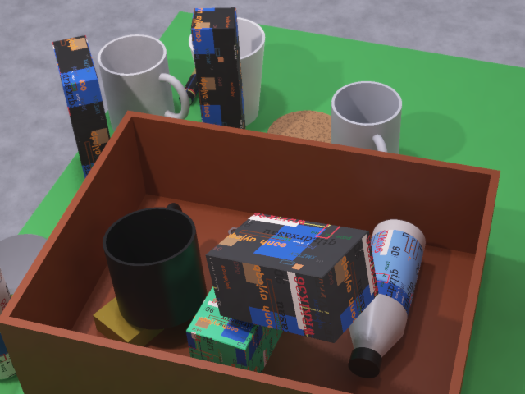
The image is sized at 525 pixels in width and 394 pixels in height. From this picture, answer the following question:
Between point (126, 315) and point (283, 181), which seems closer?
point (126, 315)

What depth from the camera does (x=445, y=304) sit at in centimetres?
98.2

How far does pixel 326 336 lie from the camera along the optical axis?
2.644 ft

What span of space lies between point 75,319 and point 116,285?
0.300 feet

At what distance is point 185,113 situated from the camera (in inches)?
45.73

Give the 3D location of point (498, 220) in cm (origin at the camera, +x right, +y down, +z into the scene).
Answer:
(26.2, 2.6, 106.7)

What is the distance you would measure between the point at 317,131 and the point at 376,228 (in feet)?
0.72

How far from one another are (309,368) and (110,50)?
48.2cm

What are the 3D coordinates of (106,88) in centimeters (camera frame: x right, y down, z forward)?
(-18.8, -13.1, 115.8)

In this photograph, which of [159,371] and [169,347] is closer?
[159,371]

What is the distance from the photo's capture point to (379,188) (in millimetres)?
1004

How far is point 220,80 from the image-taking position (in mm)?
1066

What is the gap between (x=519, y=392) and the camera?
906 millimetres

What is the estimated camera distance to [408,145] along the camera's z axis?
3.814ft

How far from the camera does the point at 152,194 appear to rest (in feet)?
3.67

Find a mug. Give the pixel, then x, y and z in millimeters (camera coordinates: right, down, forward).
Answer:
[139,85], at (-145, -131, 1135)

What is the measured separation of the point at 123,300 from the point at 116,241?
0.06m

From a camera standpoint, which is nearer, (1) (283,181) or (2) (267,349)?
(2) (267,349)
